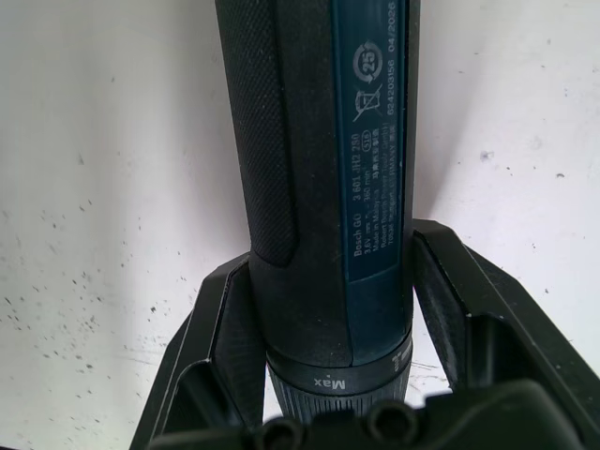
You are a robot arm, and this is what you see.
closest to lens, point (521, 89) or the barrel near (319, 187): The barrel near (319, 187)
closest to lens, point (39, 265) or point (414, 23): Point (414, 23)
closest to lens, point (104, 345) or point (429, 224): Point (429, 224)
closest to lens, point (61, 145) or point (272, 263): Point (272, 263)
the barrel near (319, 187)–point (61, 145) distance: 8 centimeters
